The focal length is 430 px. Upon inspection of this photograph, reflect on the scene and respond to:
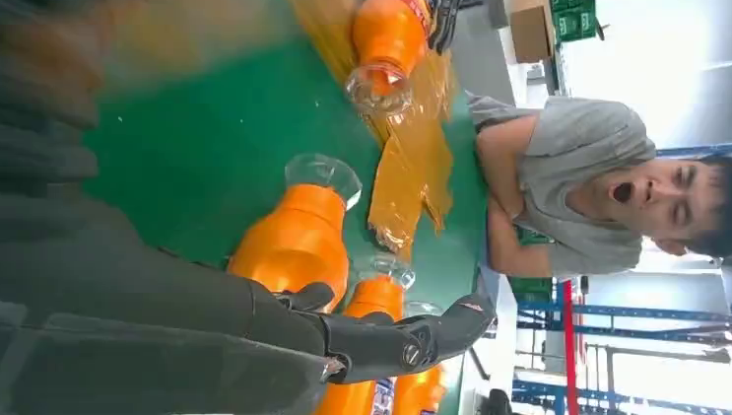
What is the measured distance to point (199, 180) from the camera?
0.27 metres

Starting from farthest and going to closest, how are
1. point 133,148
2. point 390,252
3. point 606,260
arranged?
point 606,260, point 390,252, point 133,148

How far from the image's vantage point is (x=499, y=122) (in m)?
0.92

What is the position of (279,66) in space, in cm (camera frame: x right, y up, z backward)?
(-6.9, 11.4, -34.5)

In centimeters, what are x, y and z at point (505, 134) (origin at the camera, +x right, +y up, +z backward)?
(29.4, 15.3, -87.5)

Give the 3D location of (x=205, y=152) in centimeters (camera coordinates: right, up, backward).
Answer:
(-10.3, 3.5, -27.7)

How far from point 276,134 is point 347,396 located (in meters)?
0.21

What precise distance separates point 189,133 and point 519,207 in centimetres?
79.7

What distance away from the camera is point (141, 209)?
0.24 m

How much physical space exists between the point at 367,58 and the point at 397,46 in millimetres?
32

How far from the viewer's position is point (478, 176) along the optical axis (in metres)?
0.93

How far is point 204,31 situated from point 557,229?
0.80m

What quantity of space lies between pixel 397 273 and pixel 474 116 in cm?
61.5

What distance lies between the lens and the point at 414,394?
43.5 cm

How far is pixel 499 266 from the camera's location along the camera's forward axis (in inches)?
39.34

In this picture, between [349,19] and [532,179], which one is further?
[532,179]

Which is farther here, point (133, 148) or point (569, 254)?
point (569, 254)

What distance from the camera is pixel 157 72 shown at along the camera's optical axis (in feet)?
0.81

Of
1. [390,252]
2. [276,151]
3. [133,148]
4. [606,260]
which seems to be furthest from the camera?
[606,260]

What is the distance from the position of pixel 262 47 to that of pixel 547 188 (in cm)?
69.8

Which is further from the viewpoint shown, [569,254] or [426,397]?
[569,254]

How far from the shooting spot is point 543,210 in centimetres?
87.4

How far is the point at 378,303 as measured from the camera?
389 millimetres
